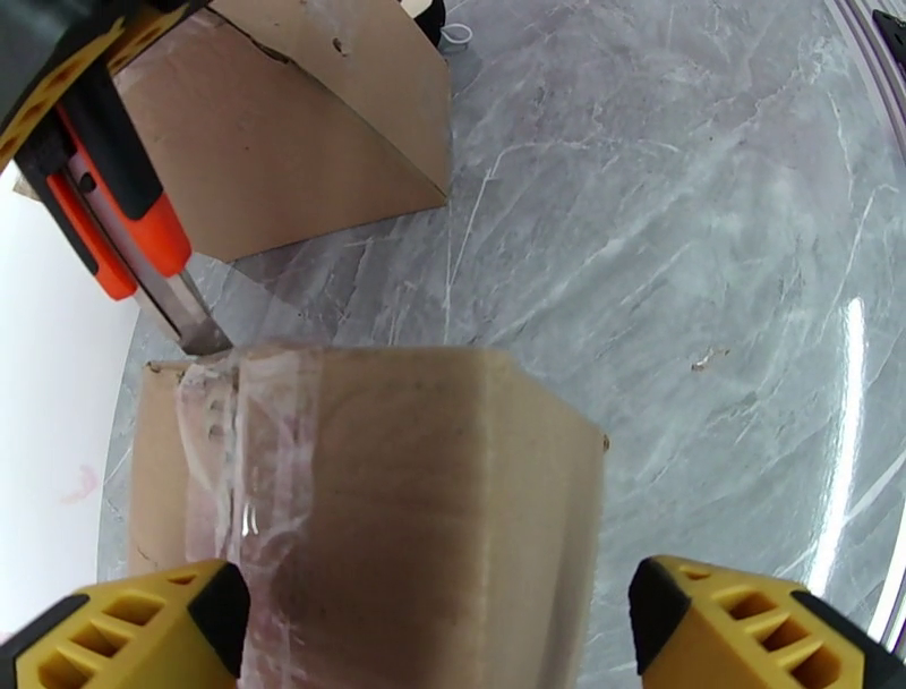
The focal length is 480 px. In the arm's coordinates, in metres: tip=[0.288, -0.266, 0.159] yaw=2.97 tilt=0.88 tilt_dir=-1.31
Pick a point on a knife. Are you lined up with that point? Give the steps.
Knife: pixel (125, 217)
Spot straight below the gripper: (453, 589)
Gap right in the image ≈ -0.056 m
Gap up in the image ≈ 0.076 m
Image right, in the arm's axes = (cos(yaw), sin(yaw)) = (cos(2.97), sin(2.97)) = (-0.985, 0.171)
Image up, in the arm's axes = (-sin(yaw), cos(yaw)) = (-0.171, -0.985)
Move = gap right × image right + gap up × image up = -0.056 × (-0.985, 0.171) + 0.076 × (-0.171, -0.985) = (0.042, -0.084) m
New position = tip + move = (0.288, -0.266) + (0.042, -0.084) = (0.330, -0.350) m
Distance to move = √(0.042² + (-0.084)²) = 0.094 m
Lined up (within 0.02 m)? 0.094 ≥ 0.02, so no
